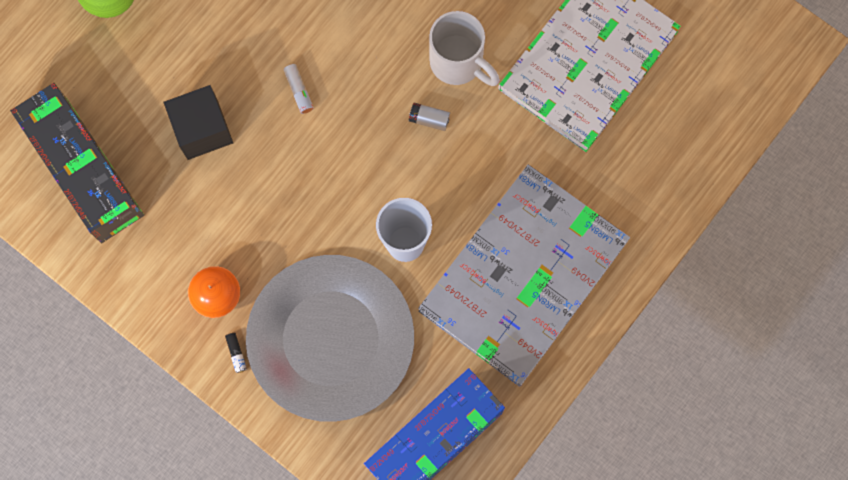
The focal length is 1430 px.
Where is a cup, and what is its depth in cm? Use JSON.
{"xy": [404, 228], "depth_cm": 184.6}
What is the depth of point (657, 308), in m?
2.62
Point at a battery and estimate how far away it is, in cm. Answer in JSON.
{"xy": [235, 352], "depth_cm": 180.3}
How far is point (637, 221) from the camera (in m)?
1.85
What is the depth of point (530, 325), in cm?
179.7
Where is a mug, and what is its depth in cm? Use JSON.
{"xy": [459, 50], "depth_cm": 189.7}
